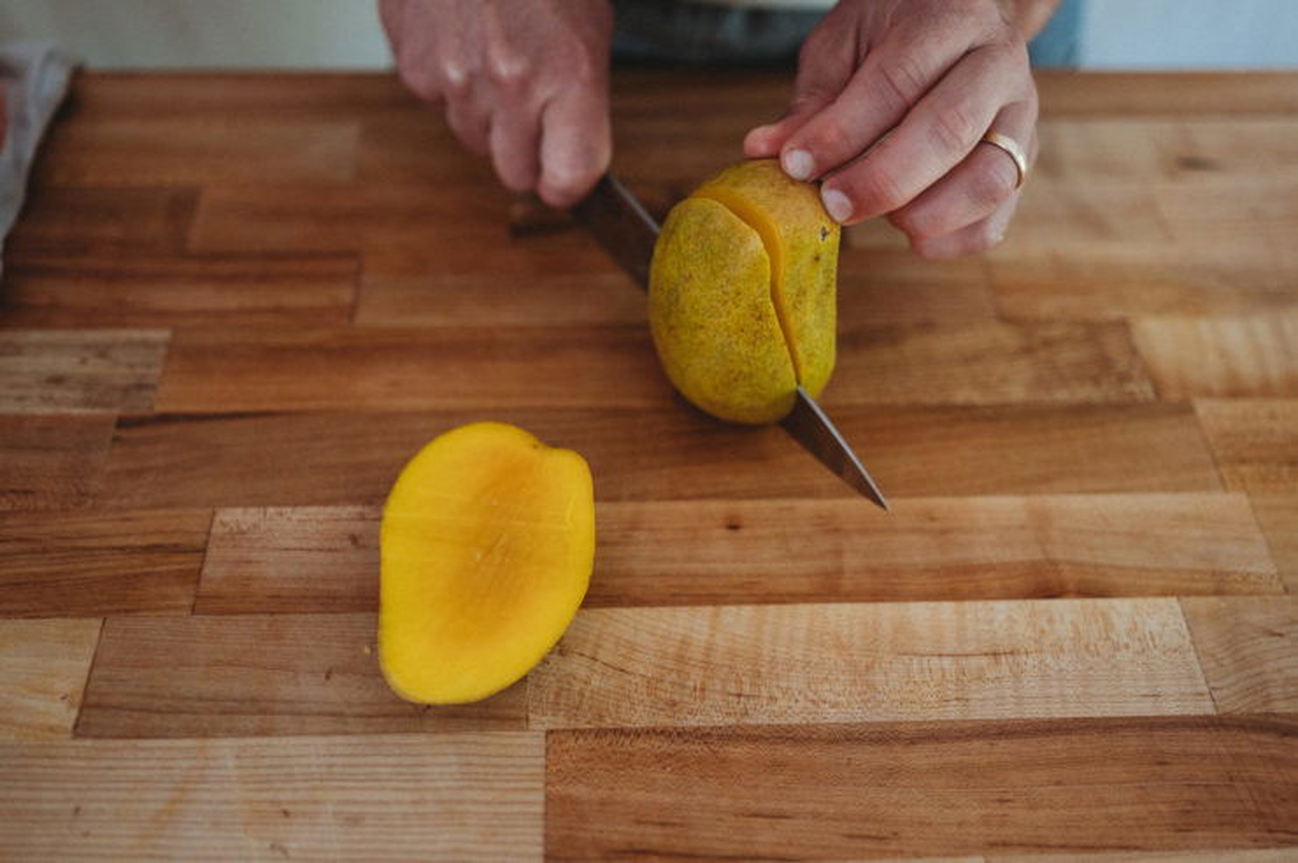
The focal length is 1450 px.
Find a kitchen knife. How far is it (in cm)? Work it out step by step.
Location: (635, 258)
Opposite edges: (590, 195), (884, 507)
Span in the image = sqrt((884 - 590)^2 + (507 - 195)^2) = 429 px
Real span: about 17.1 cm
Depth = focal length * real span / span in the image = 1450 * 17.1 / 429 = 57.8 cm
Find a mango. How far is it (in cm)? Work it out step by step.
Location: (481, 560)
Opposite edges: (428, 700), (527, 434)
Span in the image = sqrt((527 - 428)^2 + (700 - 434)^2) = 284 px
Real span: about 9.5 cm
Depth = focal length * real span / span in the image = 1450 * 9.5 / 284 = 48.5 cm
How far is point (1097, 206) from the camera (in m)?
0.640
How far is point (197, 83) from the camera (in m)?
0.670
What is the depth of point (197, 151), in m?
0.643
